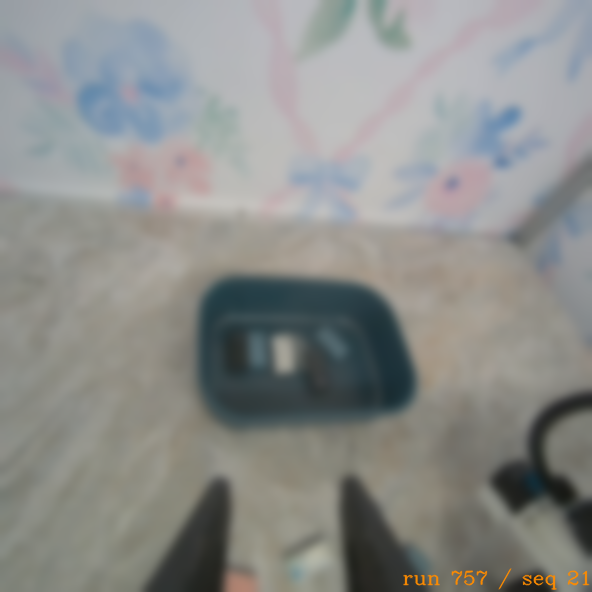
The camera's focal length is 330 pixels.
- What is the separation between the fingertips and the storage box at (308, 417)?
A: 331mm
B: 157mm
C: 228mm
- C
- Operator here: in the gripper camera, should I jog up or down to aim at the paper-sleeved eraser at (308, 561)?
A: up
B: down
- B
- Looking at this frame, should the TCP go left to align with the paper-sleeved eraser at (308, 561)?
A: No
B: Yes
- A
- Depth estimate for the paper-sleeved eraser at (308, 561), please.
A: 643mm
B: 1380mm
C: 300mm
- C
